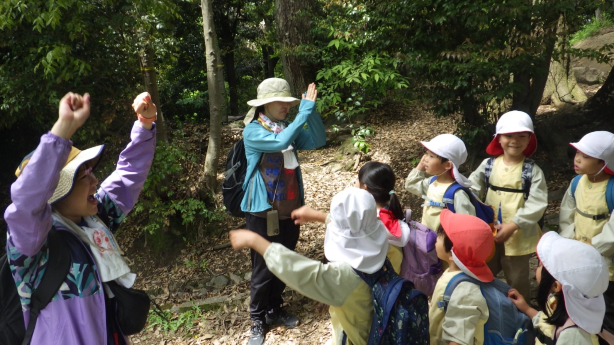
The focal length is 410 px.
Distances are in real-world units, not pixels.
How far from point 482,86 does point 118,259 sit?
177 inches

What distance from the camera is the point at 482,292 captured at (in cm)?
220

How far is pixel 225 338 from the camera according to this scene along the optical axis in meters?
3.81

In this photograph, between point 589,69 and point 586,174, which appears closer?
point 586,174

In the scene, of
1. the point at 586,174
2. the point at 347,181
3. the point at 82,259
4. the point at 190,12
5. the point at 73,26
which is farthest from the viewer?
the point at 190,12

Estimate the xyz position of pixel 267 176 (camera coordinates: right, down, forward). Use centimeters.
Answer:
(-32, 3, 330)

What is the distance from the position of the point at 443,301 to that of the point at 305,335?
1714 mm

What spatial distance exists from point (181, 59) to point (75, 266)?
10.2 metres

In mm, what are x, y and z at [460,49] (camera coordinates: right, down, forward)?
(1757, -1410, 4691)

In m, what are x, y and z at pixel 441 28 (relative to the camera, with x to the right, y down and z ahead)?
(1.63, -1.75, 4.98)

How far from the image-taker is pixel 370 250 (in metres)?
2.01

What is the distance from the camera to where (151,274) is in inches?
206

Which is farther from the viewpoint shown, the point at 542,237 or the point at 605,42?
the point at 605,42

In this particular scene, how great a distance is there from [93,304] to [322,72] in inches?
177

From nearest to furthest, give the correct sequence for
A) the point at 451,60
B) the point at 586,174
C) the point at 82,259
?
the point at 82,259 < the point at 586,174 < the point at 451,60

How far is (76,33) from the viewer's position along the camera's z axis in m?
4.36

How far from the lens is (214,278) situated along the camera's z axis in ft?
16.2

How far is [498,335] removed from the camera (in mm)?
2174

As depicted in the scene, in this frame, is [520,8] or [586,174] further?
[520,8]

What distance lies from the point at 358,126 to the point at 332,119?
809mm

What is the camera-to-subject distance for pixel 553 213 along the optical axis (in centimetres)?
507

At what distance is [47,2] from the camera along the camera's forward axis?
3883mm

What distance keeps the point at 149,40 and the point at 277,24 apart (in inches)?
132
